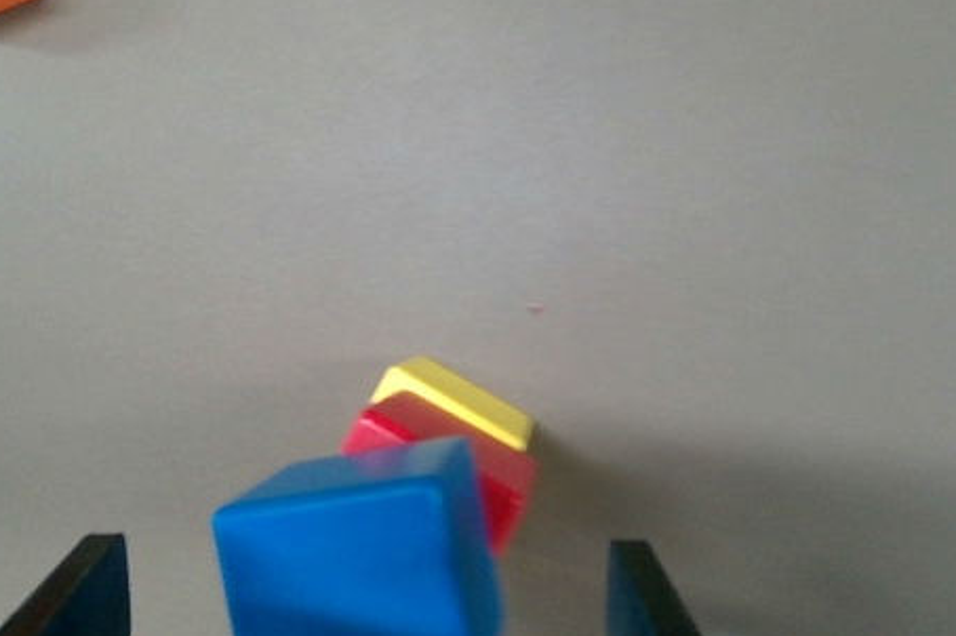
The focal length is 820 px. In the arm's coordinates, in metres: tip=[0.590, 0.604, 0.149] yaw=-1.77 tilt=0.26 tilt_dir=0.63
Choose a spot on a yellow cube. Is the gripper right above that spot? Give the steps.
Yellow cube: at (457, 399)
Spot straight below the gripper: (377, 561)
Gap right in the image ≈ -0.001 m
Gap up in the image ≈ 0.020 m
Image right, in the arm's axes = (cos(yaw), sin(yaw)) = (cos(-1.77), sin(-1.77)) = (-0.198, -0.980)
Image up, in the arm's axes = (-sin(yaw), cos(yaw)) = (0.980, -0.198)
Move = gap right × image right + gap up × image up = -0.001 × (-0.198, -0.980) + 0.020 × (0.980, -0.198) = (0.020, -0.003) m
New position = tip + move = (0.590, 0.604) + (0.020, -0.003) = (0.610, 0.601) m
Length of the move = √(0.020² + (-0.003)²) = 0.02022 m
Lined up (within 0.02 m)? 0.02022 ≥ 0.02, so no
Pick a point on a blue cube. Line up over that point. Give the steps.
Blue cube: at (359, 611)
Spot straight below the gripper: (377, 561)
Gap right in the image ≈ -0.003 m
Gap up in the image ≈ -0.010 m
Image right, in the arm's axes = (cos(yaw), sin(yaw)) = (cos(-1.77), sin(-1.77)) = (-0.198, -0.980)
Image up, in the arm's axes = (-sin(yaw), cos(yaw)) = (0.980, -0.198)
Move = gap right × image right + gap up × image up = -0.003 × (-0.198, -0.980) + (-0.010) × (0.980, -0.198) = (-0.009, 0.005) m
New position = tip + move = (0.590, 0.604) + (-0.009, 0.005) = (0.581, 0.609) m
Length of the move = √((-0.009)² + 0.005²) = 0.010 m
Already lined up (within 0.02 m)? 0.010 < 0.02, so yes
